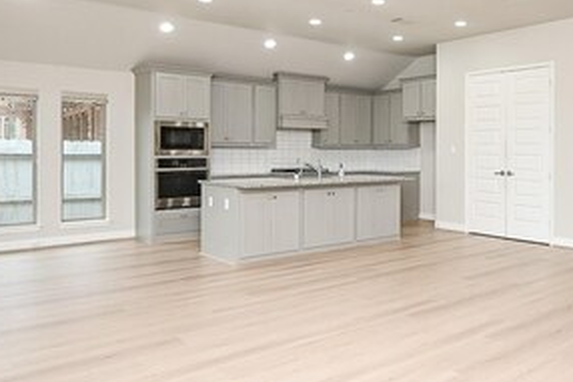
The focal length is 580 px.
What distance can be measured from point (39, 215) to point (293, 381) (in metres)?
5.88

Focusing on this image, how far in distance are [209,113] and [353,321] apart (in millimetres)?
5206

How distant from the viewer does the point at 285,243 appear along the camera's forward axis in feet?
22.0

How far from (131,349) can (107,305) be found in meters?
1.22

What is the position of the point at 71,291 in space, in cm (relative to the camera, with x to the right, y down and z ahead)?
(-183, 87, 557)

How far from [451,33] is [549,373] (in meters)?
5.78

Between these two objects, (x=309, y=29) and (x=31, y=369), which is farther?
(x=309, y=29)

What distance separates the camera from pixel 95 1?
23.1 feet

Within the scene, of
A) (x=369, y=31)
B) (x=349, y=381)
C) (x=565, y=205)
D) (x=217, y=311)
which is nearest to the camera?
(x=349, y=381)

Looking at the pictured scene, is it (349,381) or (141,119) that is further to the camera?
(141,119)

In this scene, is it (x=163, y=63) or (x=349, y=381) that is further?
(x=163, y=63)

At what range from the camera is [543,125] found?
693 centimetres

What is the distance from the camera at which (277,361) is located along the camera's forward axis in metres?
3.53

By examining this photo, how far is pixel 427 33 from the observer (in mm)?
7827

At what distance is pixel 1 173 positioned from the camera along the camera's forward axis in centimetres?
804

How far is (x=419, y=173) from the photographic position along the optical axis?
32.7 ft

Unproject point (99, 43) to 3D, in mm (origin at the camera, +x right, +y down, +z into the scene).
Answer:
(-2301, -1903, 7820)

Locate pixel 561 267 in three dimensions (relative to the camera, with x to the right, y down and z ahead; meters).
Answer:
(2.89, 0.80, 5.68)

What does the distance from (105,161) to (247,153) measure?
83.7 inches

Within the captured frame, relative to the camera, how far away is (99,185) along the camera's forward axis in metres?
8.66

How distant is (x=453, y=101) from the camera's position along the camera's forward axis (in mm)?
8243

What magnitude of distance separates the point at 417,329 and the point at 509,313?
0.82 meters

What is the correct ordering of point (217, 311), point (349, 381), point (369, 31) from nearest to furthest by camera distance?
point (349, 381) < point (217, 311) < point (369, 31)
